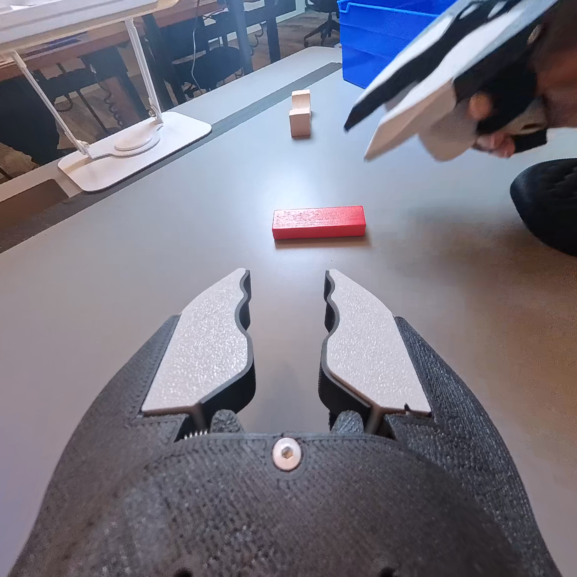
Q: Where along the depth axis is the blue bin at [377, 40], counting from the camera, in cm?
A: 36.2 centimetres.
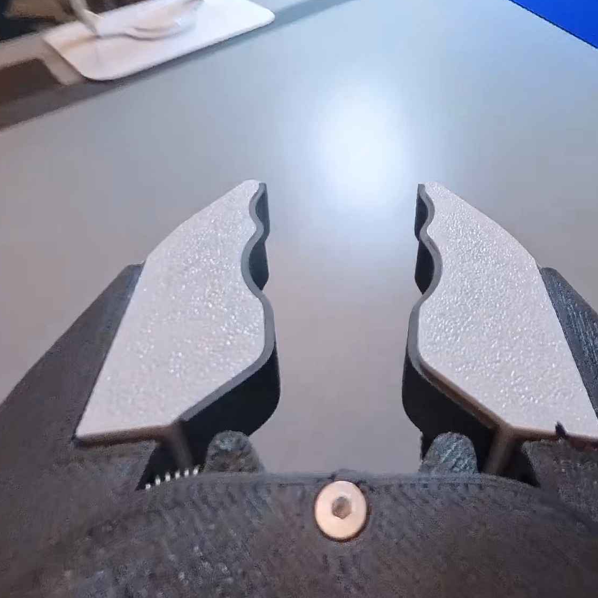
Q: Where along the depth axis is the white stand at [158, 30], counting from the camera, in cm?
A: 45.2 centimetres.
